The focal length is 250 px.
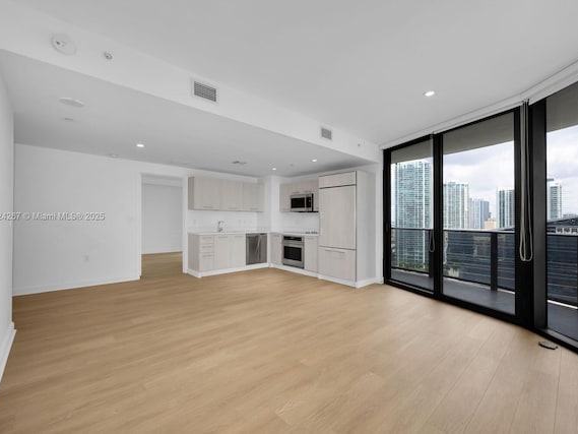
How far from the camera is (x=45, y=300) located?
3.95 meters

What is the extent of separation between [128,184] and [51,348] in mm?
3472

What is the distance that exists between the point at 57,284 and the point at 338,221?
5.04m

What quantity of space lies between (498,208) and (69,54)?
4685 mm

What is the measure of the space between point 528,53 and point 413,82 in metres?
0.90

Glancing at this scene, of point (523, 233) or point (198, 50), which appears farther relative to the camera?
point (523, 233)

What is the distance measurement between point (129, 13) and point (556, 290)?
202 inches

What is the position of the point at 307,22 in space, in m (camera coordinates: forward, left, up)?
(1.83, -0.14, 1.41)

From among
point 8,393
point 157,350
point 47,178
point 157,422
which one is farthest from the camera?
point 47,178

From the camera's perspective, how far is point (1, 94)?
2.18 metres

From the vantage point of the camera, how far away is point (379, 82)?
2.59 meters

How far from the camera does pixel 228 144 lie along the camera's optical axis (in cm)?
388

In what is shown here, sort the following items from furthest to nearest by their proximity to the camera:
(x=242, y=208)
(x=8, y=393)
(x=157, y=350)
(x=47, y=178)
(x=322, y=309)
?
(x=242, y=208) → (x=47, y=178) → (x=322, y=309) → (x=157, y=350) → (x=8, y=393)

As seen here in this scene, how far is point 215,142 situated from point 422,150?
335cm

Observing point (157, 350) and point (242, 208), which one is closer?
point (157, 350)

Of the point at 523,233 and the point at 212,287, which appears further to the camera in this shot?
the point at 212,287

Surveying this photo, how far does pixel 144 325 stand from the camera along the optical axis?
2981 mm

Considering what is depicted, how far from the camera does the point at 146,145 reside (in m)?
4.08

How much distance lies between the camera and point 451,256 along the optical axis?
12.9 ft

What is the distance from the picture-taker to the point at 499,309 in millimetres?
3066

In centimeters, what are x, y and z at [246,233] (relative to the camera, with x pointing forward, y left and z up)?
(621, 102, -40)

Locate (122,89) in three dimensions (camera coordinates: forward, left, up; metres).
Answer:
(2.26, 1.44, 1.10)

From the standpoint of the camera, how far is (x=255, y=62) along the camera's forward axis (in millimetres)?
2316
